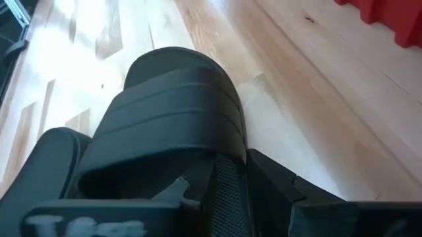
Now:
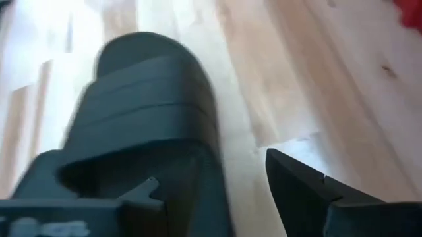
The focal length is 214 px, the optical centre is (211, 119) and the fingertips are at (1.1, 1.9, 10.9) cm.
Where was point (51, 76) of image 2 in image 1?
[52, 93]
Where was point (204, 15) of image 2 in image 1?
[171, 19]
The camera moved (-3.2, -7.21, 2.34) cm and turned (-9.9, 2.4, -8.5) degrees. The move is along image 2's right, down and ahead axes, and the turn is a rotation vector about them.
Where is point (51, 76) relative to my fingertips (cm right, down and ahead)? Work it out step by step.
Match in image 1: (52, 93)
Lens distortion: small
Corrected for the turn = (52, 93) rotated by (9.9, -2.4, 8.5) degrees = (38, 26)
Disparity in y = 26 - 76 = -50 px
Pixels from centre = 26 - 119 = -93 px
Depth = (focal length * move down - pixels from centre * move ahead) / disparity = (214 * (-7.21) - (-93) * 2.34) / (-50) = (-1542.94 - (-217.62)) / (-50) = -1325.32 / (-50) = 26.5 cm
Right of the camera ~ -20.2 cm
Down from the camera ~ -5.4 cm
From the fingertips = (right, down, depth) - fingertips = (-20.2, -5.4, 26.5) - (1.1, 1.9, 10.9) = (-21.3, -7.3, 15.6) cm
Would the fingertips close on that exact spot? no
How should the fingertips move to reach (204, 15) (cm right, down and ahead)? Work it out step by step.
Match in image 1: (171, 19)
Lens distortion: small
Corrected for the turn = (171, 19) rotated by (9.9, -2.4, 8.5) degrees = (177, -38)
Disparity in y = -38 - 15 = -53 px
Pixels from centre = -38 - 119 = -157 px
Depth = (focal length * move down - pixels from centre * move ahead) / disparity = (214 * (-7.21) - (-157) * 2.34) / (-53) = (-1542.94 - (-367.38)) / (-53) = -1175.56 / (-53) = 22.2 cm
Right of the camera = (x - centre x) * depth / focal length = (204 - 211) * 22.2 / 214 = -0.7 cm
Down from the camera = (y - centre y) * depth / focal length = (15 - 119) * 22.2 / 214 = -10.8 cm
From the fingertips = (right, down, depth) - fingertips = (-0.7, -10.8, 22.2) - (1.1, 1.9, 10.9) = (-1.8, -12.7, 11.3) cm
Would the fingertips close on that exact spot? no
